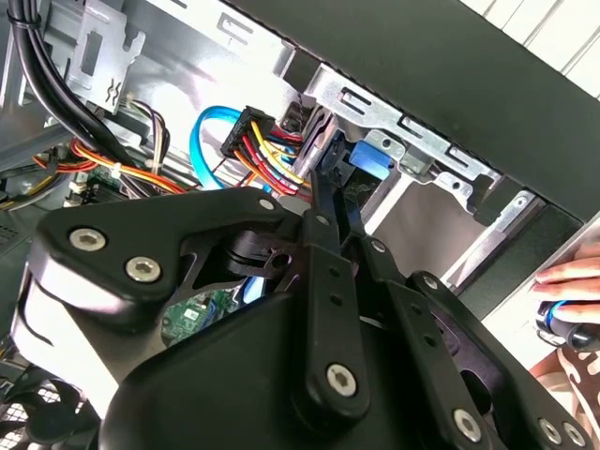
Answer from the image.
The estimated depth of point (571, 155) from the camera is 13.2 centimetres.
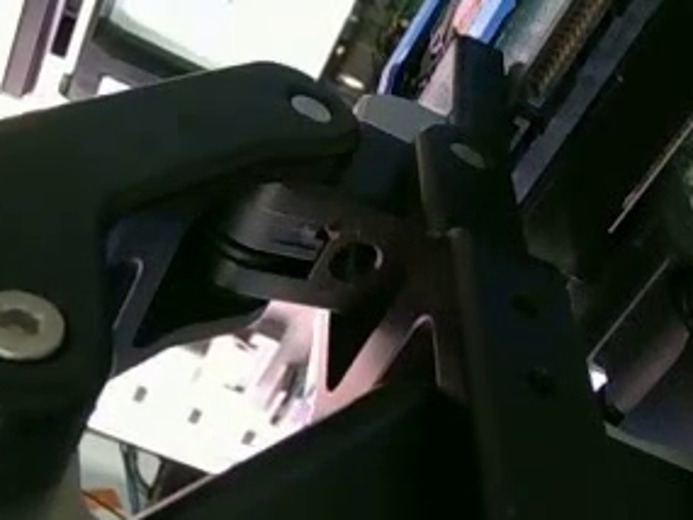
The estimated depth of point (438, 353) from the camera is 8.9 centimetres.
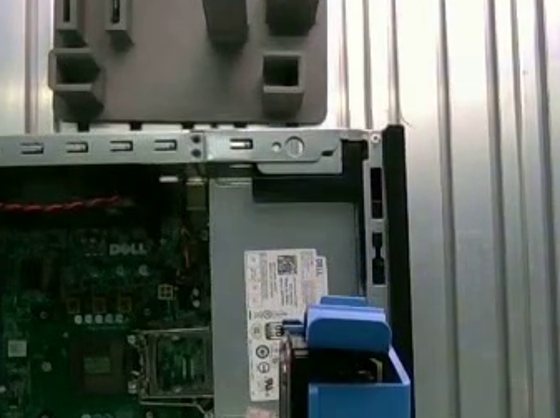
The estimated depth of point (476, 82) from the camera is 52.1 centimetres.
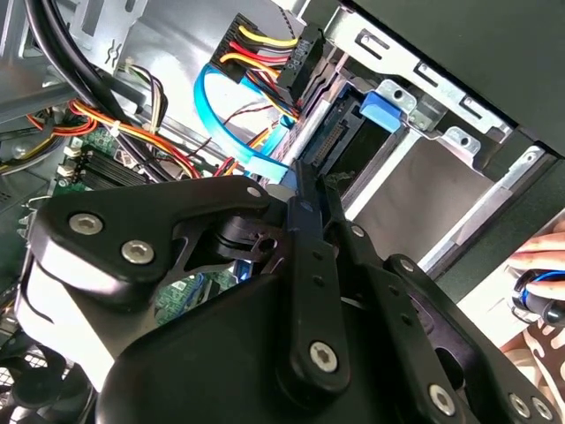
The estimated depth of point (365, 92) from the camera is 14.1 centimetres.
